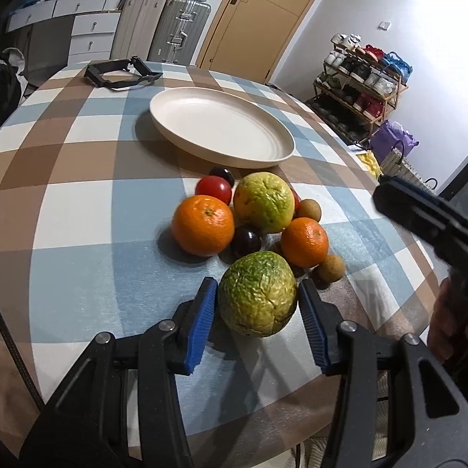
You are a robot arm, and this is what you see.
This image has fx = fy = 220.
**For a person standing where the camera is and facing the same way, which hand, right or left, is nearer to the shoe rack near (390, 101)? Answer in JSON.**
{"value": "right"}

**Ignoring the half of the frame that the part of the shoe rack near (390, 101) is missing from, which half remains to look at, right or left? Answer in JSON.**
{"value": "right"}

